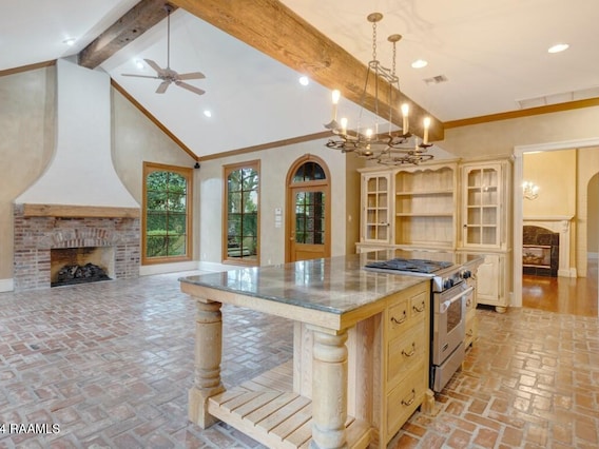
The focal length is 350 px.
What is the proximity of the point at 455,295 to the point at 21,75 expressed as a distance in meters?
7.48

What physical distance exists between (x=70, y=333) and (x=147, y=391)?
6.07ft

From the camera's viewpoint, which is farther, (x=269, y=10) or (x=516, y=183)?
(x=516, y=183)

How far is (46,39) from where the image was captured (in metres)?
4.95

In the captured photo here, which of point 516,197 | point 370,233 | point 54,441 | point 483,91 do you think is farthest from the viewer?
point 370,233

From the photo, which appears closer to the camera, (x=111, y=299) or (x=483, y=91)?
(x=483, y=91)

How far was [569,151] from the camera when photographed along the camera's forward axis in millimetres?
7783

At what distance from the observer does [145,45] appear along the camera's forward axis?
18.4ft

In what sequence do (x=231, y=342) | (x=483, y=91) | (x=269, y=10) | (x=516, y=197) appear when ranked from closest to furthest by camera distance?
(x=269, y=10) → (x=231, y=342) → (x=483, y=91) → (x=516, y=197)

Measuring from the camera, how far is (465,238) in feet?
17.1

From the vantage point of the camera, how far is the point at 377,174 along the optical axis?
5.96 meters

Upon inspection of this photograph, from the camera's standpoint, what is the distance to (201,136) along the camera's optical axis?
789 centimetres

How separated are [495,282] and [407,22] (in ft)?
12.0

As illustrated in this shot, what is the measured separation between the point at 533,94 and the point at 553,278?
16.5 ft

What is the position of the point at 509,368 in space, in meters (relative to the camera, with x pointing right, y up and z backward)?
(1.83, -1.25, -2.99)

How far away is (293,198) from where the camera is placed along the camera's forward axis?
713 centimetres

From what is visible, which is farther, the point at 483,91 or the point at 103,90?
the point at 103,90

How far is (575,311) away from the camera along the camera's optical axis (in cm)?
478

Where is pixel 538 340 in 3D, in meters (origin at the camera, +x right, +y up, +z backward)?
(2.55, -1.24, -3.67)

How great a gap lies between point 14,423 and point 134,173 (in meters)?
6.19

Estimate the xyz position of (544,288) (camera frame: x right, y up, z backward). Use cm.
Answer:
(465, -121, -651)

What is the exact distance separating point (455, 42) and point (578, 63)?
150 cm

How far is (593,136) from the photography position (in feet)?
14.8
